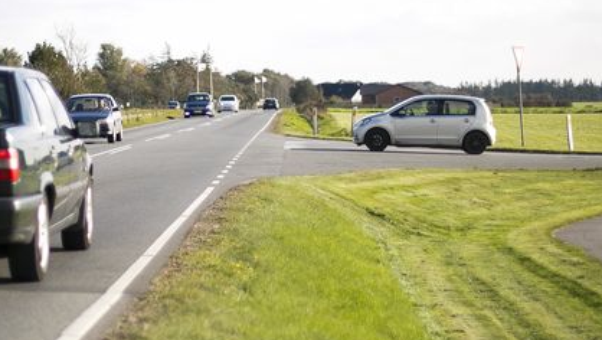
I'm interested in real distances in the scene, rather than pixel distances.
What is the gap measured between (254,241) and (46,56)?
173ft

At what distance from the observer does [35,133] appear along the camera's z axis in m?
8.55

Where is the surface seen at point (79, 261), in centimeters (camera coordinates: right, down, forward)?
(-207, 86, 989)

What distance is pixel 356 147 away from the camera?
37.5m

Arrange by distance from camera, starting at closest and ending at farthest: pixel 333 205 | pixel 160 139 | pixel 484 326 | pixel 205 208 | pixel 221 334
pixel 221 334 < pixel 484 326 < pixel 205 208 < pixel 333 205 < pixel 160 139

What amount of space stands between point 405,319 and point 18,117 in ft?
13.8

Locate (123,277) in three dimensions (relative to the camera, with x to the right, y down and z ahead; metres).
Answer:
(-1.52, 0.92, 9.02)

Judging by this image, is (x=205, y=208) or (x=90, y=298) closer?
(x=90, y=298)

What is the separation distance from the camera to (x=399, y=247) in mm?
16803

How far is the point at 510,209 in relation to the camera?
21930 millimetres

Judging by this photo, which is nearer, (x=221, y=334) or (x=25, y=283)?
(x=221, y=334)

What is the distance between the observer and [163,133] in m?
46.6

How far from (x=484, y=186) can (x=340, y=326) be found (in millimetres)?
16677

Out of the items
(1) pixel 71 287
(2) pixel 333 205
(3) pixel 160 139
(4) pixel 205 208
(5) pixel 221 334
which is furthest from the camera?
(3) pixel 160 139

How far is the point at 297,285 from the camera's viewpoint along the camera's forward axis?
380 inches

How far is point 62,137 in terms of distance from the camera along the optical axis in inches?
384

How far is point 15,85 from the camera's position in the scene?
8644mm

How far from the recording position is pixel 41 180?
8.43 metres

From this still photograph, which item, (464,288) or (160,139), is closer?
(464,288)

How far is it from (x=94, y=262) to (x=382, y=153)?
24246mm

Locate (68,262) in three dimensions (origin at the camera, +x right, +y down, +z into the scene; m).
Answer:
(-2.16, 0.87, 9.77)

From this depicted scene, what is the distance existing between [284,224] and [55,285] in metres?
5.48

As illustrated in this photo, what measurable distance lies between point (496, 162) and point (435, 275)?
16.1 m
